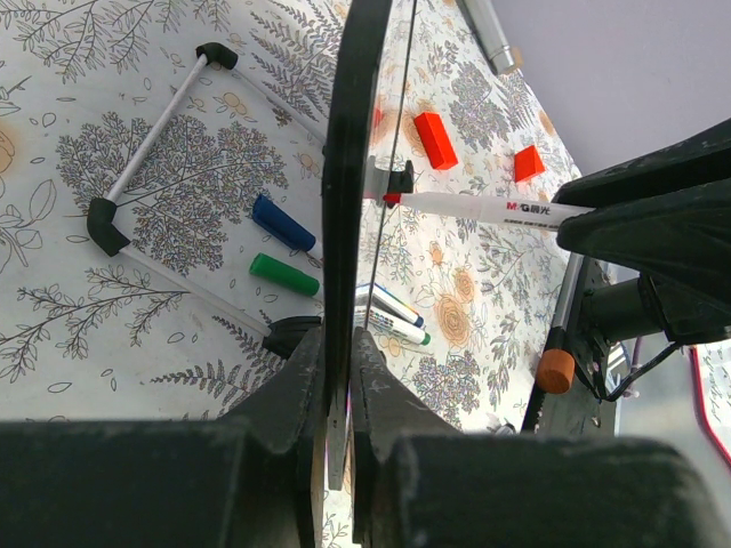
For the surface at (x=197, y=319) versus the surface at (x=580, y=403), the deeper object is the surface at (x=580, y=403).
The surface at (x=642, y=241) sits 6.5 inches from the camera.
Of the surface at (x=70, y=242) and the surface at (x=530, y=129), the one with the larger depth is the surface at (x=530, y=129).
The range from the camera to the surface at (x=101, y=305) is 7.9 inches.
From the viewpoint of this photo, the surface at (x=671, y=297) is 19.1 inches away.
